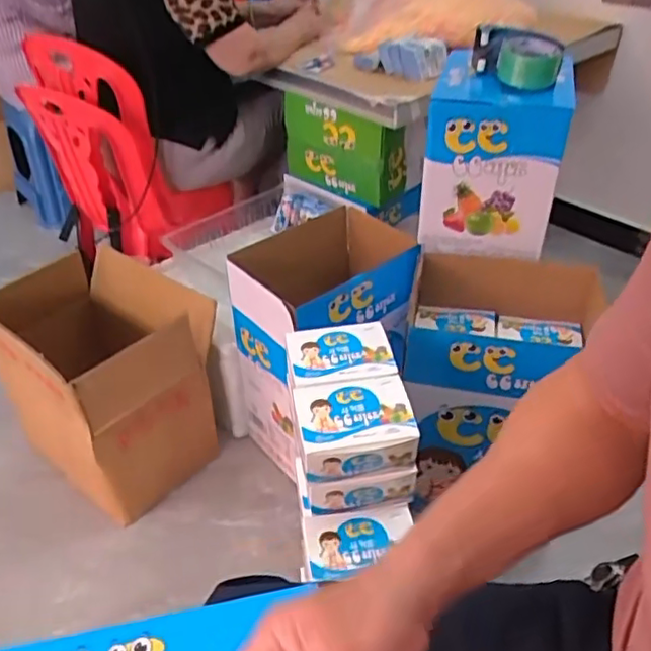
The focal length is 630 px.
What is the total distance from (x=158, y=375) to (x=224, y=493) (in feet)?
1.013

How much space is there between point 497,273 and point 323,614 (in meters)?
0.851

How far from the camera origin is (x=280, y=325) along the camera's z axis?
1.021 metres

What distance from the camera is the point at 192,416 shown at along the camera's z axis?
1236 mm

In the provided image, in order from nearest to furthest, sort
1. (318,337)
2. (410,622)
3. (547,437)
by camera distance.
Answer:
(410,622)
(547,437)
(318,337)

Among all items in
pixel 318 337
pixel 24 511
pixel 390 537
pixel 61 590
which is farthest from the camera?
pixel 24 511

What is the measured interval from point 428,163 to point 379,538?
23.27 inches

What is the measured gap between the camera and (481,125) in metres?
0.990

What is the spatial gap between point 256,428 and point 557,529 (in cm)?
91.4

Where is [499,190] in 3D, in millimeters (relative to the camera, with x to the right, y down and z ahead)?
(289, -224, 1054)

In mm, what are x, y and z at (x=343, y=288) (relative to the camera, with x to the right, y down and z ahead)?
(30, -62, 1042)

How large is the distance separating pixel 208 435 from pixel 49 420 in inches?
12.28

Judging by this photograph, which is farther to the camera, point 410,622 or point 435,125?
point 435,125

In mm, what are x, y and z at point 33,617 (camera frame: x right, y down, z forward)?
(-507, 507, 1082)

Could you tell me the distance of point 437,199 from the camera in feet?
3.533

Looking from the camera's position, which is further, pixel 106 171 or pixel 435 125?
pixel 106 171

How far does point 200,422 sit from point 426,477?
1.505 ft

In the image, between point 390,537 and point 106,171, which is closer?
point 390,537

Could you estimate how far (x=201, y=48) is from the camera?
1303 mm

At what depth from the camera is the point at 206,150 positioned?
1444 mm

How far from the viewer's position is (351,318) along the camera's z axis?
1.088 metres

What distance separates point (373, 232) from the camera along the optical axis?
53.06 inches

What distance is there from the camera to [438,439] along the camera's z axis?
1.097 metres
